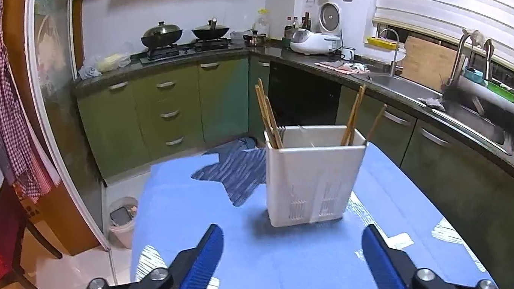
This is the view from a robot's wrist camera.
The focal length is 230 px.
the white utensil holder at [313, 179] is the destination; in depth from the camera, the sink at [464, 115] goes closer
Pushing the white utensil holder at [313, 179] to the bin at [122, 217] moves it, in depth from the camera, farther
For the bin at [122, 217] to get to the sink at [464, 115], it must be dragged across the image to the right.
Moving the white utensil holder at [313, 179] over to the sink at [464, 115] requires a horizontal shift in the frame to the right.
The sink at [464, 115] is the target; the vertical direction the white utensil holder at [313, 179] needs to travel in the image is up.
The way the sink at [464, 115] must go, vertically in the frame, to land at the bin at [122, 217] is down.
